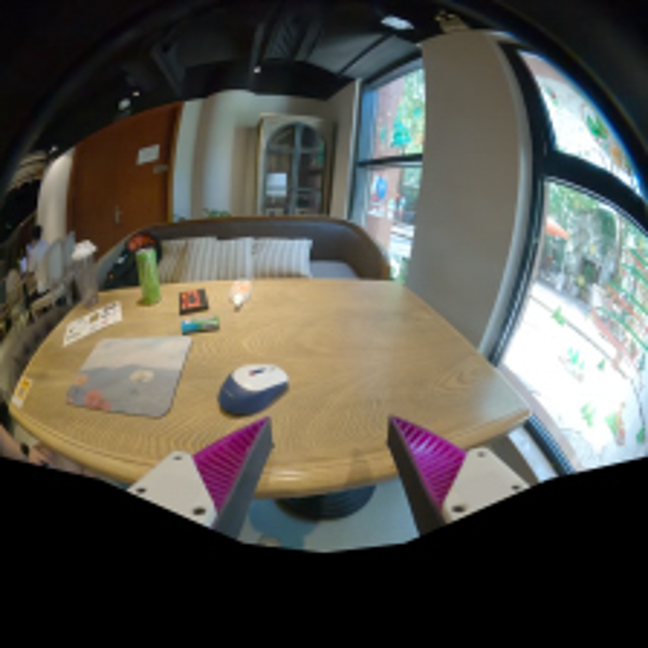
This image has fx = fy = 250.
Q1. Which has more distance from the camera: the grey upholstered sofa @ x=264, y=229 or the white wall @ x=209, y=146?
A1. the white wall

Q2. In this picture, how far from the camera is the spot at x=175, y=481?
A2. around 0.07m

Q3. Which is farther away in this picture, the arched glazed doorway @ x=293, y=163 or the spot at x=221, y=247?
A3. the arched glazed doorway @ x=293, y=163

